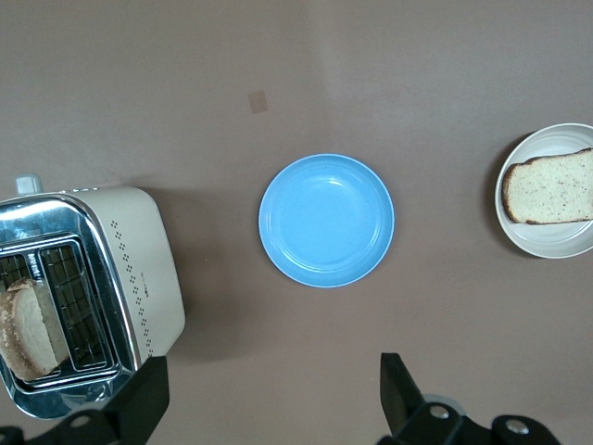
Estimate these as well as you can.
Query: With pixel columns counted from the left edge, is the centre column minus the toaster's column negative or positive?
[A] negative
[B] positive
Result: [B]
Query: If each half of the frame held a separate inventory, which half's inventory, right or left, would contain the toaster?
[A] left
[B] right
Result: [A]
